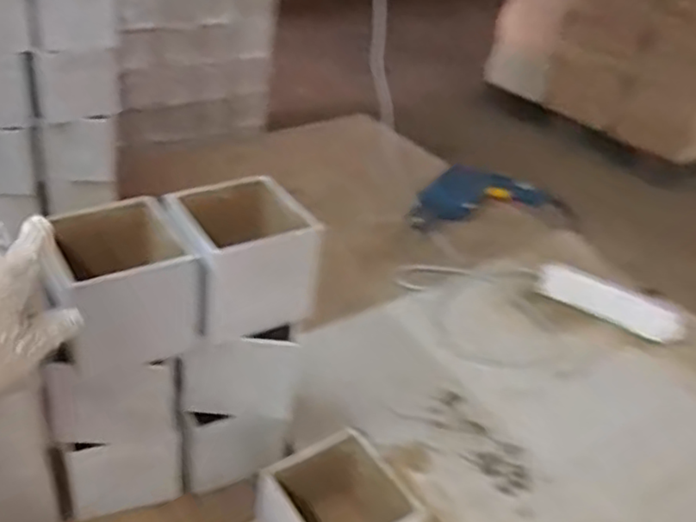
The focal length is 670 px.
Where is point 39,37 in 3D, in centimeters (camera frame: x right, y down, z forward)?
(-43.3, -31.4, 87.7)

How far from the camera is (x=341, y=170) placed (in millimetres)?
1469

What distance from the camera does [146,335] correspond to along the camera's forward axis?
0.59 meters

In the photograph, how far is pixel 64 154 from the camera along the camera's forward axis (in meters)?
0.99

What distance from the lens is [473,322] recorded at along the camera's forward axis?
104.3 centimetres

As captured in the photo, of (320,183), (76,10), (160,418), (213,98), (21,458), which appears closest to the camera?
(21,458)

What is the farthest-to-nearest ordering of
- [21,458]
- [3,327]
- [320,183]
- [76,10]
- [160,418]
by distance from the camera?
1. [320,183]
2. [76,10]
3. [160,418]
4. [21,458]
5. [3,327]

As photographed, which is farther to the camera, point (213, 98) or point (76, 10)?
point (213, 98)

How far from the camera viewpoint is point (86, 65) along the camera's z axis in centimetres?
93.7

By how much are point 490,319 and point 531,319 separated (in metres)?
0.06

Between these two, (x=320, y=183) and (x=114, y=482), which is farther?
(x=320, y=183)

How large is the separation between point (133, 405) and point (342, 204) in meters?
0.80

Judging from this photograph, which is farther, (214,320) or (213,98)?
(213,98)

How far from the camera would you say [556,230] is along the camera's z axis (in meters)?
1.36

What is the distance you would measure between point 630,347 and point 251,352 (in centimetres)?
62.9

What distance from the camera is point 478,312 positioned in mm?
1063

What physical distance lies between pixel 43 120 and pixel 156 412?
55.3cm

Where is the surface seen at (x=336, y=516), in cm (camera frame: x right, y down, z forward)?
(-1.5, 25.8, 68.2)

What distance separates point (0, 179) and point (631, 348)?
3.181ft

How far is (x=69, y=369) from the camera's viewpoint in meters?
0.57

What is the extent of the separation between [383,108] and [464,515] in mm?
992

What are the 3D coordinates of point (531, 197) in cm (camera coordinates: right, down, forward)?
(34.6, -12.4, 136.4)

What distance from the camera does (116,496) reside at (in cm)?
68.5
